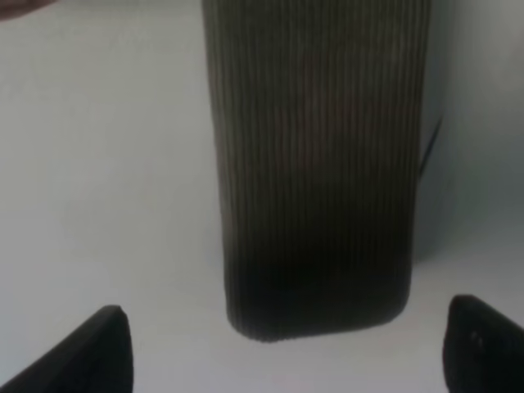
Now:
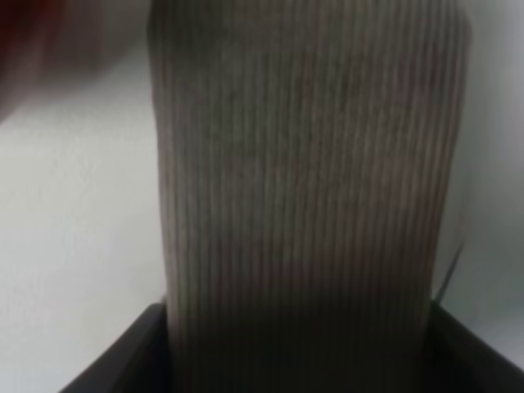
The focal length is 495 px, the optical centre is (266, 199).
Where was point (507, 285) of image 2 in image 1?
[479, 152]
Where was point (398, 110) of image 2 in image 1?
out of view
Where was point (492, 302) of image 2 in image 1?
[467, 167]
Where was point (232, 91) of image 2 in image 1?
out of view
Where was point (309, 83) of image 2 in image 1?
out of view
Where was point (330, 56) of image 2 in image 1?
out of view
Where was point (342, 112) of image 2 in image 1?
out of view
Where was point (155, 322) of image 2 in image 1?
on the gripper
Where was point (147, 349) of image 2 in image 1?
on the gripper
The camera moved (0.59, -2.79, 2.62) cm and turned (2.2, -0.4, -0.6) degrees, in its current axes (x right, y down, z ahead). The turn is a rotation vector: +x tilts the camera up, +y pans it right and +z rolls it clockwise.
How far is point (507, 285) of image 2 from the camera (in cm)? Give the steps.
Same point in image 1: (479, 152)
Lens distortion: small
With the camera's turn undone = (479, 152) rotated by (-2.2, 0.4, 0.6) degrees = (483, 173)
Shift in y = 173 - 285 = -112 px
Pixels from centre = 173 - 199 = -26 px
Depth = (focal length * move down - pixels from centre * move ahead) / shift = (495 * (-2.79) - (-26) * 2.62) / (-112) = (-1381.05 - (-68.12)) / (-112) = -1312.93 / (-112) = 11.7 cm
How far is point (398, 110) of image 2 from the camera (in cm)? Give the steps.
Same point in image 1: out of view, so can't triangulate
Estimated depth: about 9.2 cm
